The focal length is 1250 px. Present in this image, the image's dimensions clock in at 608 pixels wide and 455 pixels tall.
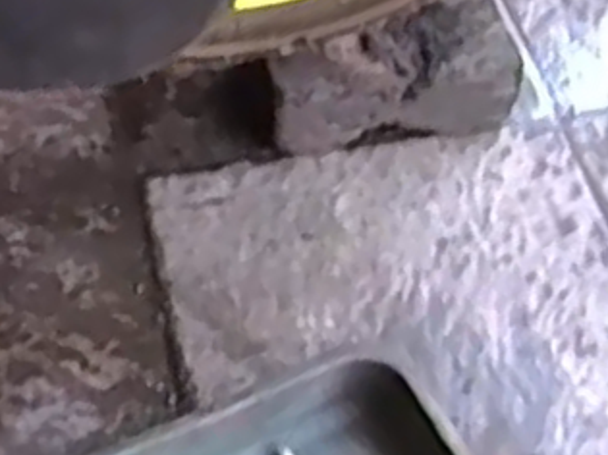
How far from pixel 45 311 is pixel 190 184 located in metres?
0.13

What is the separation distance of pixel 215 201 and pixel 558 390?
0.24 meters

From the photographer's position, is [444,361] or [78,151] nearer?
[444,361]

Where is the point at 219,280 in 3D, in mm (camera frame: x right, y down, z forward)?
(-52, 32, 760)

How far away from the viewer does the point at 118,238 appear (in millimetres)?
779

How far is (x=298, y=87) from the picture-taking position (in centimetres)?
78.7

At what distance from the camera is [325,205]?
805mm

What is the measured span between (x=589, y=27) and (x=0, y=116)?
1.403ft

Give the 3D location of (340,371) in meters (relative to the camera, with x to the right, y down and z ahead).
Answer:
(0.020, 0.079, 0.687)

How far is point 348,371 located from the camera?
0.69 metres

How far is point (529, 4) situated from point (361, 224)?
242mm

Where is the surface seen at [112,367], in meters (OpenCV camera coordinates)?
(-0.111, 0.081, 0.723)

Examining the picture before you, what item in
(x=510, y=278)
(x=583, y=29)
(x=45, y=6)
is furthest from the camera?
(x=583, y=29)

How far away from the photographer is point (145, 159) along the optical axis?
81.9cm

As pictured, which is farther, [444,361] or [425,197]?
[425,197]

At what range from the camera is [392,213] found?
2.645ft

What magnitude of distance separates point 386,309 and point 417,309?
0.02m

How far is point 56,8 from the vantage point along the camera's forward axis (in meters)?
0.43

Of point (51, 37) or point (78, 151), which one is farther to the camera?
point (78, 151)

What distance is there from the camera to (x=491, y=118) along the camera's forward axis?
0.84 m

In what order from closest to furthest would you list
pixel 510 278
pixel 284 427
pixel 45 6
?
pixel 45 6
pixel 284 427
pixel 510 278

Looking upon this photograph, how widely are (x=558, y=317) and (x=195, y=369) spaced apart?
22.4 centimetres

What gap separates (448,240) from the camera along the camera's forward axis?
800mm
